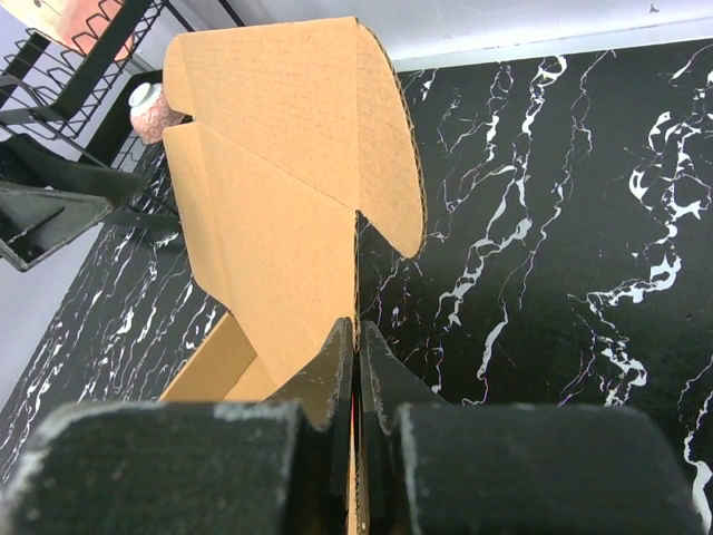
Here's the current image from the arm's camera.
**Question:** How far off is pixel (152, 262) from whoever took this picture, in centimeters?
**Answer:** 65.7 centimeters

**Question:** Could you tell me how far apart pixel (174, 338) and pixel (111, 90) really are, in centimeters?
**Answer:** 52.0 centimeters

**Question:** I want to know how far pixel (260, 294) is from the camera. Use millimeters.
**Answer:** 280 millimeters

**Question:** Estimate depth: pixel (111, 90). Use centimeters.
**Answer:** 78.6 centimeters

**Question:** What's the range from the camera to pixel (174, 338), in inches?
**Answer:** 21.9 inches

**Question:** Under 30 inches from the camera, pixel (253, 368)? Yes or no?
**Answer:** yes

